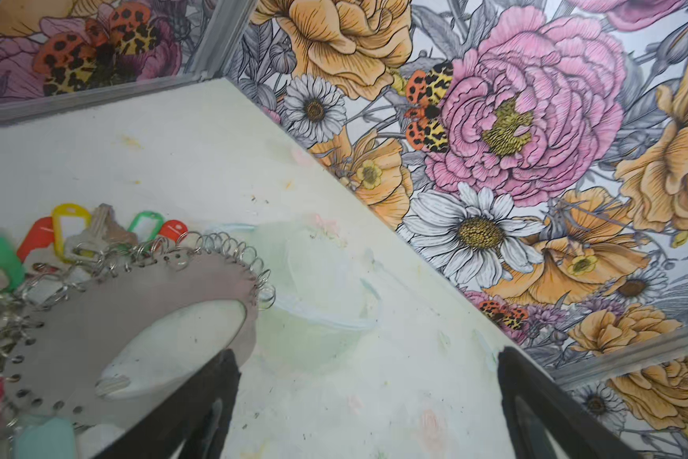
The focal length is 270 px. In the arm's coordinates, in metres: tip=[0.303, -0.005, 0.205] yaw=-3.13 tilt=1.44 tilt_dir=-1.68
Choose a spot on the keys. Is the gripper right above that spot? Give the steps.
Keys: pixel (65, 227)
Spot straight below the gripper: below the image
Offset right in the image ≈ -0.152 m
Offset up in the image ≈ 0.123 m
Image right, in the arm's axes = (cos(yaw), sin(yaw)) = (cos(-3.13), sin(-3.13)) = (-1.000, -0.012)
Image up, in the arm's axes = (-sin(yaw), cos(yaw)) = (0.012, -1.000)
Move = offset right · image right + offset up · image up = -0.152 · (-1.000, -0.012) + 0.123 · (0.012, -1.000) = (0.153, -0.121) m
Goal = tip + move = (0.303, -0.005) + (0.153, -0.121) = (0.456, -0.126) m
Distance to move = √(0.153² + (-0.121)²) = 0.195 m
Lined up (within 0.02 m)? 0.195 ≥ 0.02, so no
